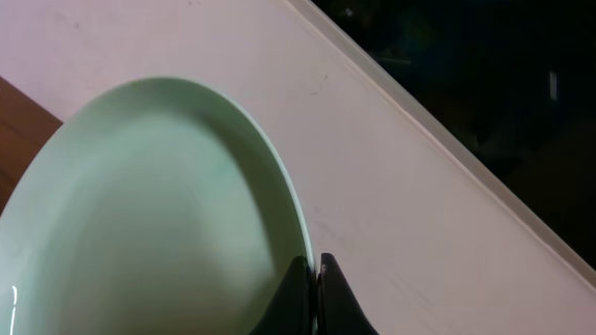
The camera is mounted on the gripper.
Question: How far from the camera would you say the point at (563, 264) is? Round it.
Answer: about 51 centimeters

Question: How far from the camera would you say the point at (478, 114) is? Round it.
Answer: about 45 centimeters

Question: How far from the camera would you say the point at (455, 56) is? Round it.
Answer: about 43 centimeters

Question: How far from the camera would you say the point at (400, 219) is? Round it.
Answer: about 51 centimeters

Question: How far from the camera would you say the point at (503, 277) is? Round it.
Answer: about 53 centimeters

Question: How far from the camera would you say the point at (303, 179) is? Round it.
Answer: about 50 centimeters

